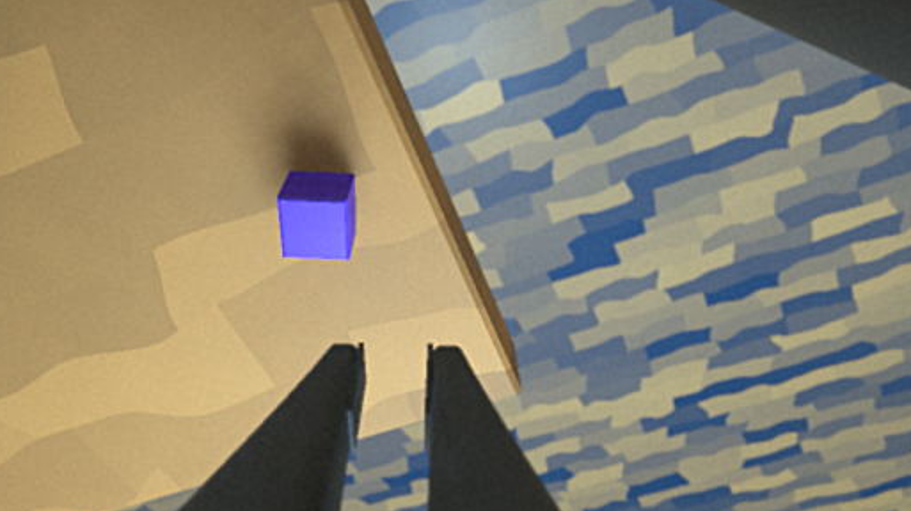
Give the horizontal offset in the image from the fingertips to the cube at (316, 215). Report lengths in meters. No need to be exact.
Left: 0.02 m.
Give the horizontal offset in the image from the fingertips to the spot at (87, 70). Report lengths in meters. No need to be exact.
Left: 0.08 m.
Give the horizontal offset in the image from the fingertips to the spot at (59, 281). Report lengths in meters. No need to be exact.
Left: 0.11 m.
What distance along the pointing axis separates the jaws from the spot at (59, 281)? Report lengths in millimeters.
58 mm.
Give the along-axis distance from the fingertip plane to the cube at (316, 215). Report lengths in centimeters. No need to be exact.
4 cm.
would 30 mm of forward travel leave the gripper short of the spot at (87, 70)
Yes.
